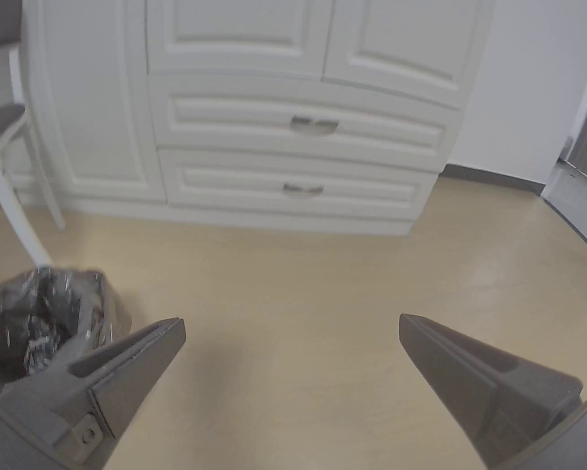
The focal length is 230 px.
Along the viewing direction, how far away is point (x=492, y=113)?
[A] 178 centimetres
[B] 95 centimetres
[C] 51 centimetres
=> [B] 95 centimetres
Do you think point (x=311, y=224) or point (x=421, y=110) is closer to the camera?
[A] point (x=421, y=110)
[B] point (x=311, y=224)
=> [A] point (x=421, y=110)
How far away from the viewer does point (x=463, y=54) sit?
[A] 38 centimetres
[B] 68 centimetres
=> [A] 38 centimetres
